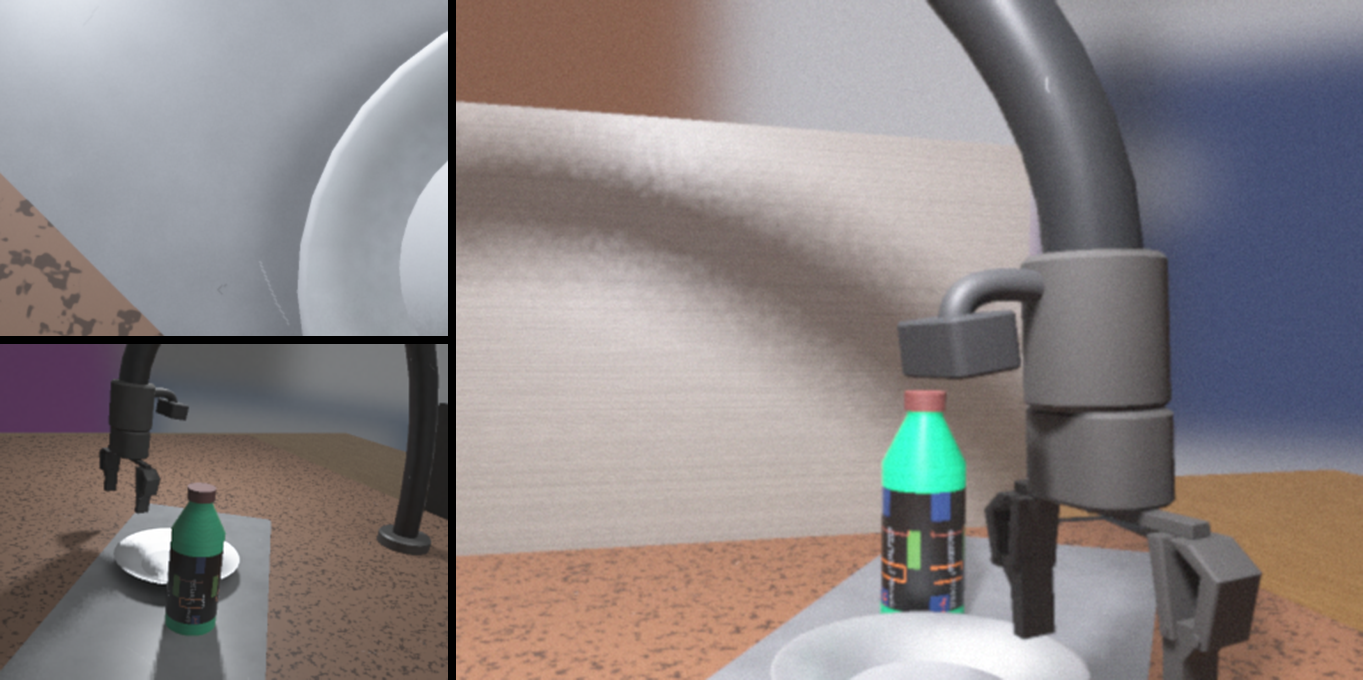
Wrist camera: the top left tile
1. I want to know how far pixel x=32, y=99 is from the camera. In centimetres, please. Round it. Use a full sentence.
The camera is separated from pixel x=32, y=99 by 18 centimetres.
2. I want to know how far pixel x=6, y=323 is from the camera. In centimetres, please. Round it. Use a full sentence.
The camera is separated from pixel x=6, y=323 by 19 centimetres.
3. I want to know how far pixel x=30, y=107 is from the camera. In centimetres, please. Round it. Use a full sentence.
The camera is separated from pixel x=30, y=107 by 18 centimetres.
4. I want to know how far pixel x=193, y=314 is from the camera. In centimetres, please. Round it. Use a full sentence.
The camera is separated from pixel x=193, y=314 by 20 centimetres.
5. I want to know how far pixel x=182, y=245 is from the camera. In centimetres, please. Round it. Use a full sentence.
The camera is separated from pixel x=182, y=245 by 19 centimetres.
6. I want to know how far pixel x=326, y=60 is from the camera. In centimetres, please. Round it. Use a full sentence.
The camera is separated from pixel x=326, y=60 by 19 centimetres.
